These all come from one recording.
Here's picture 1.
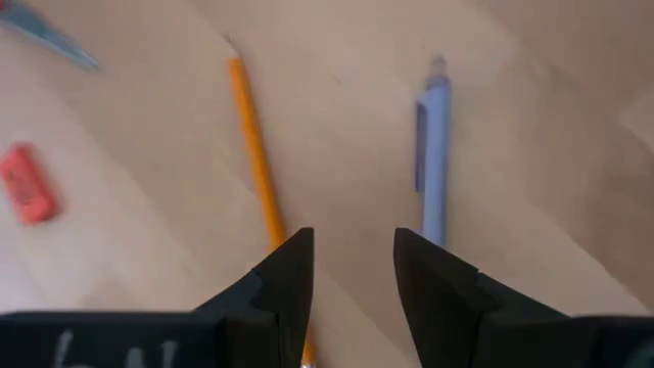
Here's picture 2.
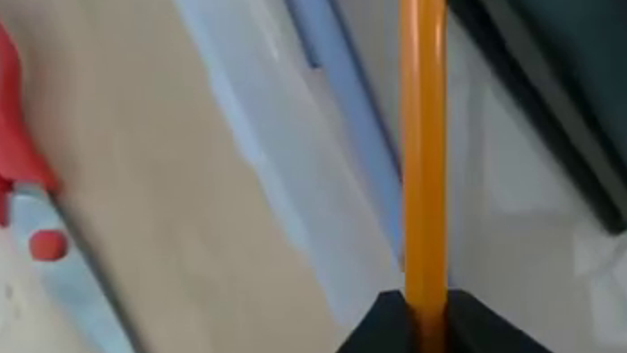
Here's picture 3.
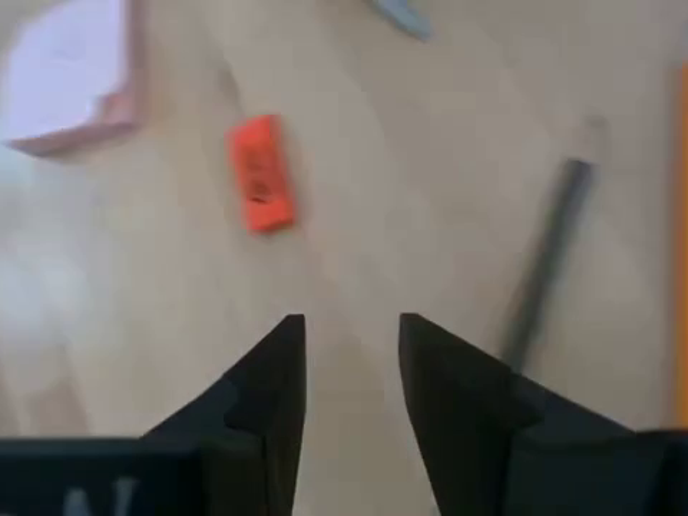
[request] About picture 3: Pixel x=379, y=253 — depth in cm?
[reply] Approx. 18.4cm
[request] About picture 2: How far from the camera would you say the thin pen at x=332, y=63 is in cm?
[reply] Approx. 16.6cm
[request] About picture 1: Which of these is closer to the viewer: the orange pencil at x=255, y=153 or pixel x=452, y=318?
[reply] Pixel x=452, y=318
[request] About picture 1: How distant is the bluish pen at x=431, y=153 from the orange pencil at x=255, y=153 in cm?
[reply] Approx. 8.8cm
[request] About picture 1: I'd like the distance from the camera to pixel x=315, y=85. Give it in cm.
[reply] Approx. 17.2cm
